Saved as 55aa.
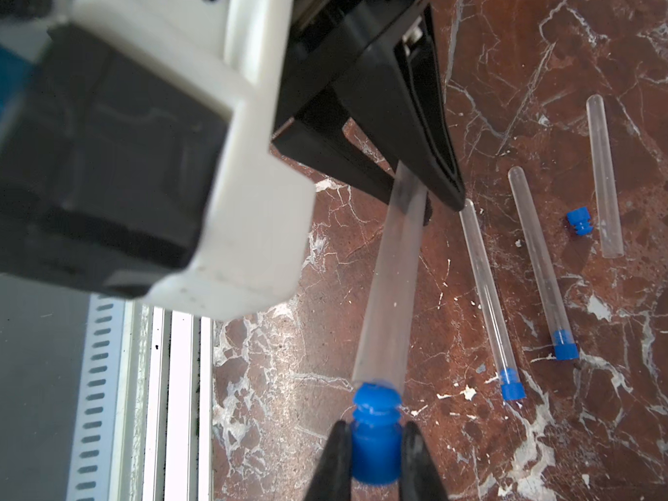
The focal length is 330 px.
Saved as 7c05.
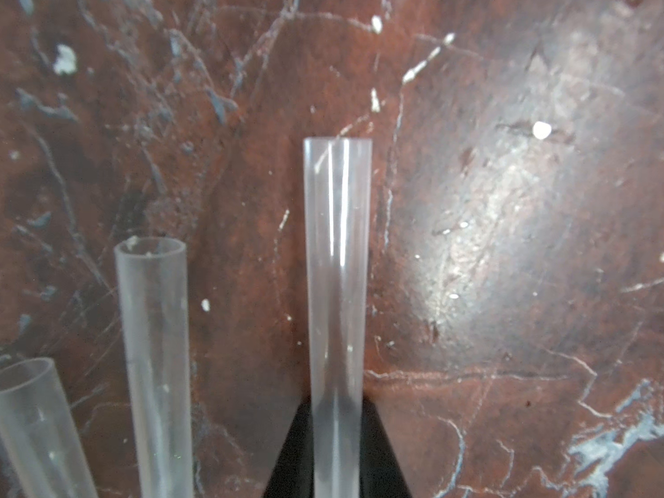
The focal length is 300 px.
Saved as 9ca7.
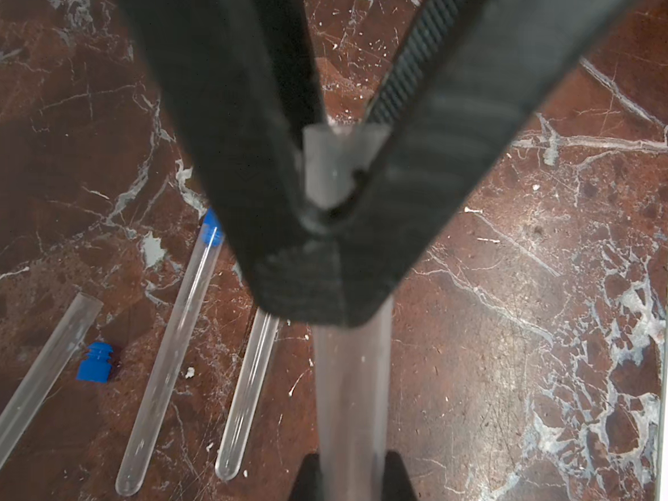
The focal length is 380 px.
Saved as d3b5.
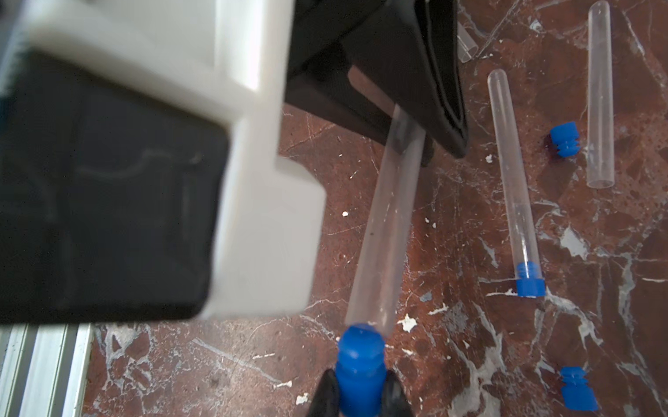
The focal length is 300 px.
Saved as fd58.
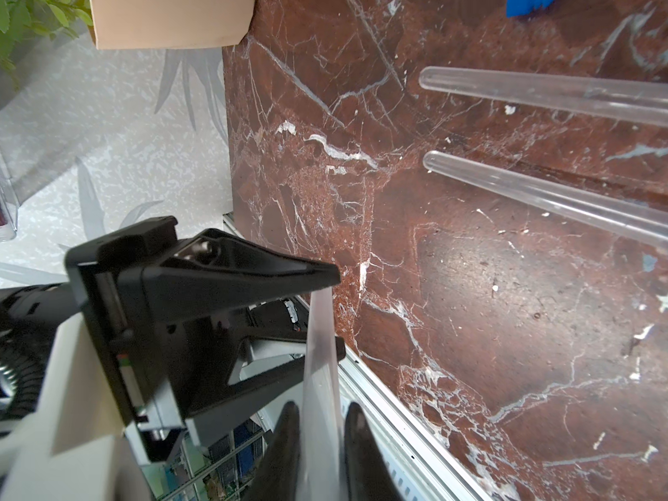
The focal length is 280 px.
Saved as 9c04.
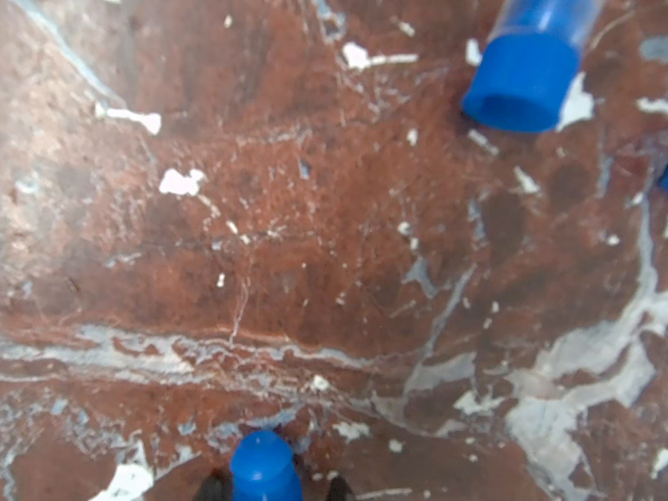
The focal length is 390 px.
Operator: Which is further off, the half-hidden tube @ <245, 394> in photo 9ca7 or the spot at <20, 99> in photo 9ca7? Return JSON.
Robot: {"answer": "spot at <20, 99> in photo 9ca7"}
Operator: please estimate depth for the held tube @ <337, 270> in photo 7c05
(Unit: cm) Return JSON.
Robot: {"answer_cm": 8.2}
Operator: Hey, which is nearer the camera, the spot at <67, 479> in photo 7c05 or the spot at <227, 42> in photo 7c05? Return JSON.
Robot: {"answer": "spot at <227, 42> in photo 7c05"}
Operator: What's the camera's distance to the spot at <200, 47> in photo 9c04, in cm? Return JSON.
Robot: {"answer_cm": 7.2}
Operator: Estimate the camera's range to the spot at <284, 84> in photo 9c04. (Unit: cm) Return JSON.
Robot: {"answer_cm": 7.7}
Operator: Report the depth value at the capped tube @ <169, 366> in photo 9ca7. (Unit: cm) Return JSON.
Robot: {"answer_cm": 23.5}
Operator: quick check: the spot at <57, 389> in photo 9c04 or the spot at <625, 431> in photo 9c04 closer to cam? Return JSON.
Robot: {"answer": "spot at <57, 389> in photo 9c04"}
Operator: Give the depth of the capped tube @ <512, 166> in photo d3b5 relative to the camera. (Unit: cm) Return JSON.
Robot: {"answer_cm": 20.2}
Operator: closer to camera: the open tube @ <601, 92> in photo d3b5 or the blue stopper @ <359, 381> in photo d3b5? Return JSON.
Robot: {"answer": "blue stopper"}
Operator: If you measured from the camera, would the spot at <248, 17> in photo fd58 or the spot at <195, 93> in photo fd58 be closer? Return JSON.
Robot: {"answer": "spot at <248, 17> in photo fd58"}
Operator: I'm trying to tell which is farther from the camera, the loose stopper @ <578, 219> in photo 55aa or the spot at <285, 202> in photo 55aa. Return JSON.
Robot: {"answer": "loose stopper @ <578, 219> in photo 55aa"}
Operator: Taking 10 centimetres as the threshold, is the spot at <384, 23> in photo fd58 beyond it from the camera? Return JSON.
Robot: {"answer": true}
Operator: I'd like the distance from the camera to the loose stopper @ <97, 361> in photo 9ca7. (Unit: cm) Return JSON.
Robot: {"answer_cm": 22.8}
